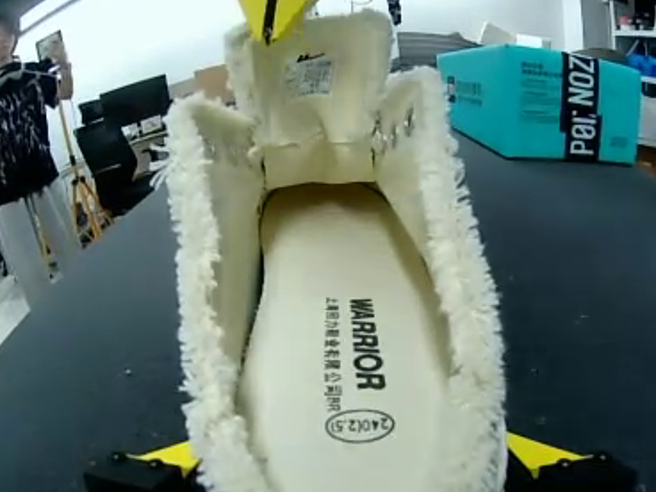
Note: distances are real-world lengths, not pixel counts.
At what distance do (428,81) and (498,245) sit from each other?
0.143 meters

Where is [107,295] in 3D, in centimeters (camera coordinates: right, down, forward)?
(-15.7, 2.9, 23.1)

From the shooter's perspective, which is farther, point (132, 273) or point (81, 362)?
point (132, 273)

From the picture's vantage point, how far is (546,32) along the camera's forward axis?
2.641 metres

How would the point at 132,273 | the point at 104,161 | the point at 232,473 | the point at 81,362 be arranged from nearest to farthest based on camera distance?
the point at 232,473 → the point at 81,362 → the point at 132,273 → the point at 104,161

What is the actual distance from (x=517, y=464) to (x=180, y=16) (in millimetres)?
3666

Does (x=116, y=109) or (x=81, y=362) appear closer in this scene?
(x=81, y=362)

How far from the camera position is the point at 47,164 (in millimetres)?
1390

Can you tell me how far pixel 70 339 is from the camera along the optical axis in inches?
7.36

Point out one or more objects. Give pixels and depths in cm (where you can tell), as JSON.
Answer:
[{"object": "tongue", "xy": [323, 73]}, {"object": "collar", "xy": [357, 457], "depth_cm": 7.5}]

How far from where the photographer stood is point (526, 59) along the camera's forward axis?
1.170 ft

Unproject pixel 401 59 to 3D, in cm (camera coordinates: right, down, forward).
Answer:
(55.2, -149.9, 268.2)

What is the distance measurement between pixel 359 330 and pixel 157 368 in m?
0.105

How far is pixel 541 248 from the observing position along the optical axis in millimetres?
211

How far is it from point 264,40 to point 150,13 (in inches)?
143.58

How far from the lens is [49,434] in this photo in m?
0.120

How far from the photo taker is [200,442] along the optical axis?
0.069 metres

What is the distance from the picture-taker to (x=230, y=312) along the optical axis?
0.338ft
